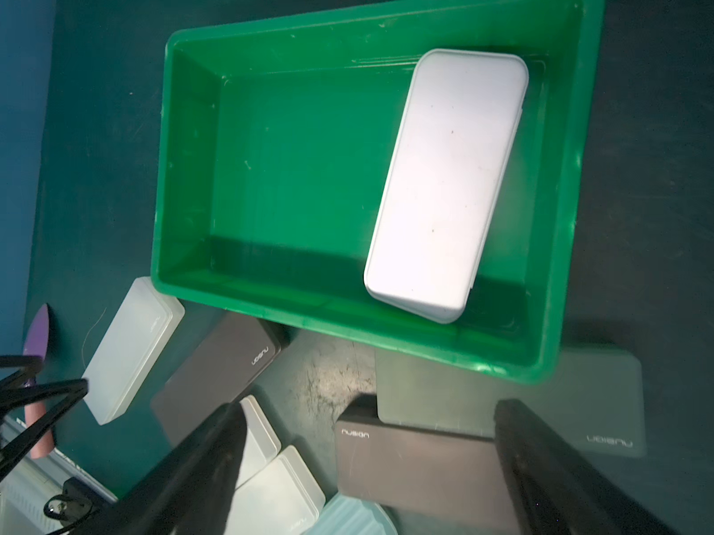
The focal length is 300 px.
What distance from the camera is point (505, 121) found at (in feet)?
0.72

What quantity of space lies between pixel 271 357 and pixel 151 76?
1.231 ft

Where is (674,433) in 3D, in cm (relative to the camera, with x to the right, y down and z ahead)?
(23.9, 11.7, 22.5)

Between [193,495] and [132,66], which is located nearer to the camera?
[193,495]

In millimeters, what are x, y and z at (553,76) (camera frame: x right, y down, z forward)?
(152, -138, 223)

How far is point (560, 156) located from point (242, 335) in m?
0.32

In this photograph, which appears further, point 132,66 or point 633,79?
point 132,66

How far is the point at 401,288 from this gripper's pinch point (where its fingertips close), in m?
0.17

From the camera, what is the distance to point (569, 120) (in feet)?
0.60

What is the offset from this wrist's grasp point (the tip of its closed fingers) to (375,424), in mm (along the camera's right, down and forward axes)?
(15, 88, 187)

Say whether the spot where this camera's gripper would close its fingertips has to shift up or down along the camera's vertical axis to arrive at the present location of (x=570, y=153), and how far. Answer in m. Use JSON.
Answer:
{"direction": "up", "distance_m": 0.114}

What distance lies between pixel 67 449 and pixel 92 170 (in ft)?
1.34

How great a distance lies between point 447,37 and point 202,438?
287 mm

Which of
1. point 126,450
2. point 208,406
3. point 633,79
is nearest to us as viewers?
point 633,79

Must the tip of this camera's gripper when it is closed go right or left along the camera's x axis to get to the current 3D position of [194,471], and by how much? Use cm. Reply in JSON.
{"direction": "left", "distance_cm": 4.1}

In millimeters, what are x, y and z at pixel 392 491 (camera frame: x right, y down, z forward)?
(33, 189, 279)

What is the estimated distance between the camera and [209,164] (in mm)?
348

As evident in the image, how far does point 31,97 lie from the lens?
0.46m

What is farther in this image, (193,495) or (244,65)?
(244,65)

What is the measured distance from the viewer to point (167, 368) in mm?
404

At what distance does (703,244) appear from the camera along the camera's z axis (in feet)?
0.69

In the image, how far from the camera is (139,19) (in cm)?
39.3

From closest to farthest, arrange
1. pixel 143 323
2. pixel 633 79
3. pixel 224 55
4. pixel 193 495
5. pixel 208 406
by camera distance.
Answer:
pixel 193 495, pixel 633 79, pixel 224 55, pixel 208 406, pixel 143 323

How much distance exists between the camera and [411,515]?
0.982 feet

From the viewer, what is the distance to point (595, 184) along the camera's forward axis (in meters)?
0.23

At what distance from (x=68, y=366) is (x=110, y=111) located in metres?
0.37

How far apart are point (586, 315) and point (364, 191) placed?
214 mm
